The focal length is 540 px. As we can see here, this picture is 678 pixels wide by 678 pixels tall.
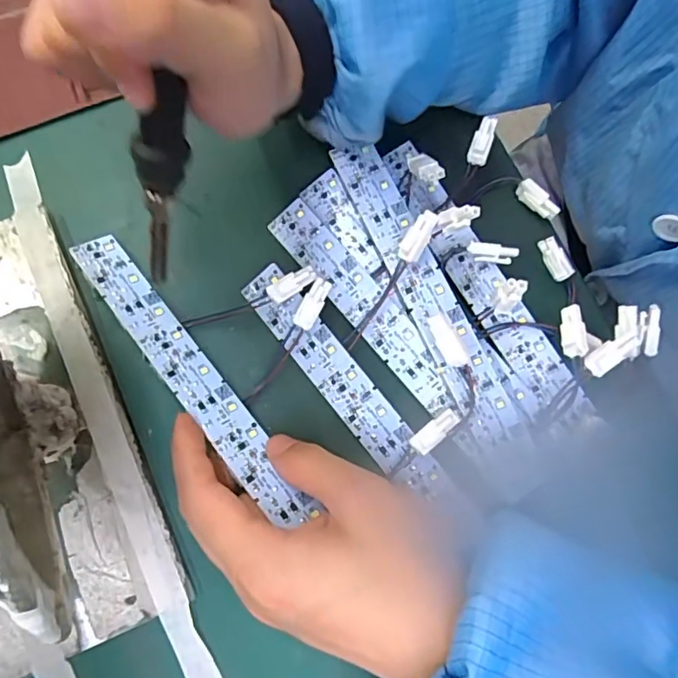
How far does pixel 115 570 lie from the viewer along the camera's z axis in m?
0.259

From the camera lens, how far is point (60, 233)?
0.291m

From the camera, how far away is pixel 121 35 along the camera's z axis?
0.525ft

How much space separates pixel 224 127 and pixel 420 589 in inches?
7.52

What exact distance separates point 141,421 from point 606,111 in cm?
34.2

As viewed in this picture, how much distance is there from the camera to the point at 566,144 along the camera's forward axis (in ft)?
1.290

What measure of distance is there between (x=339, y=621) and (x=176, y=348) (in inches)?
5.82

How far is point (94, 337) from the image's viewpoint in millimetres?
283

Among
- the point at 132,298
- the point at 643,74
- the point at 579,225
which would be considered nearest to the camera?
the point at 132,298

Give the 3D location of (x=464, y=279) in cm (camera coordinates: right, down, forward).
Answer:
(6.8, -3.2, 29.5)

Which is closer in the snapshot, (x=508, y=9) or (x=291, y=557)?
(x=291, y=557)

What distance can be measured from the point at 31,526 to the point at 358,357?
161 millimetres

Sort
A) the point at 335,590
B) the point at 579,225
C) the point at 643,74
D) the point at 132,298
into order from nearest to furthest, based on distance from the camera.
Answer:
the point at 335,590 → the point at 132,298 → the point at 643,74 → the point at 579,225

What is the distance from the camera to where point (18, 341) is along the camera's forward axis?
28.1cm

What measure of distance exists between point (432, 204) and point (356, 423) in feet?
0.422

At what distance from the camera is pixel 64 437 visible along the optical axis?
25.8 centimetres

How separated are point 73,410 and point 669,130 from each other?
1.112ft

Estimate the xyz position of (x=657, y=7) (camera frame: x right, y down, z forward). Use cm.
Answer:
(17.2, -17.9, 29.1)

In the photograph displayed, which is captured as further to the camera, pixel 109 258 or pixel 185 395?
pixel 109 258

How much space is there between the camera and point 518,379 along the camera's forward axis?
28.1cm

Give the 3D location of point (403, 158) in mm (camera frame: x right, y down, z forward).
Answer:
(37, -103, 307)

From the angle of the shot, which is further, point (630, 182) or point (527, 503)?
point (630, 182)

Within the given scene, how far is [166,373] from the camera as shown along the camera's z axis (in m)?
0.264
